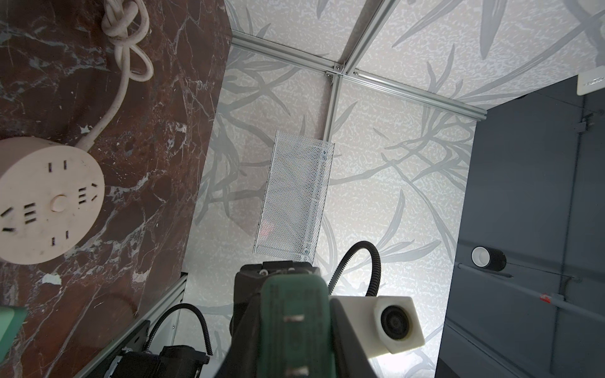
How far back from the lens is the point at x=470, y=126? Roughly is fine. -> Somewhere near 83 centimeters.
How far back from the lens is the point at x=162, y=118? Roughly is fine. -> Somewhere near 38 centimeters.
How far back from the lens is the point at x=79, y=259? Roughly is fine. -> Somewhere near 26 centimeters.
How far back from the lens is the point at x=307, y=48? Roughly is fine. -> Somewhere near 70 centimeters.
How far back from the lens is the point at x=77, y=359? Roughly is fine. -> Somewhere near 29 centimeters.
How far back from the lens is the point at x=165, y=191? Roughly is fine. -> Somewhere near 44 centimeters.
